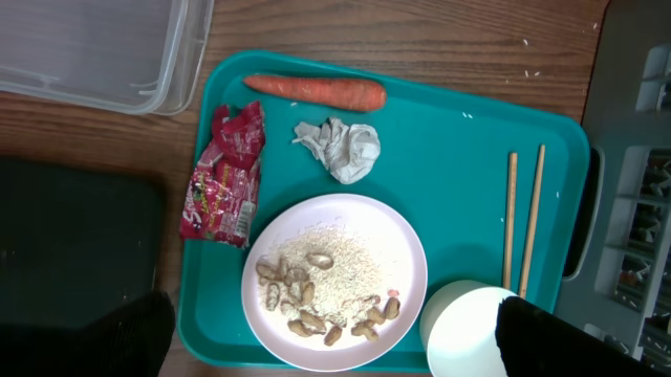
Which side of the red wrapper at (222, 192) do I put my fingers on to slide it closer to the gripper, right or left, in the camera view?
Left.

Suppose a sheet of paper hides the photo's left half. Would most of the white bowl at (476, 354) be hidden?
No.

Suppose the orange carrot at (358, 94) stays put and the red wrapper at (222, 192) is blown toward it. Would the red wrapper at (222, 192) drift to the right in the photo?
Yes.

